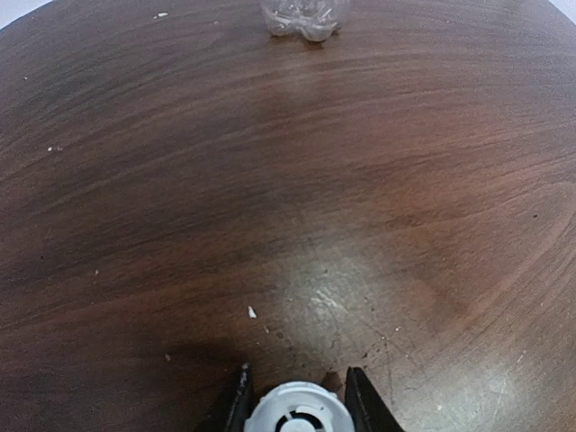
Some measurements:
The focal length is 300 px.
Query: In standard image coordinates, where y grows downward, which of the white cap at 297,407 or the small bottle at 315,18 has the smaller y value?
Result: the small bottle
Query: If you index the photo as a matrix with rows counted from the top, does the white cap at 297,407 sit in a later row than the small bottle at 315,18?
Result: yes
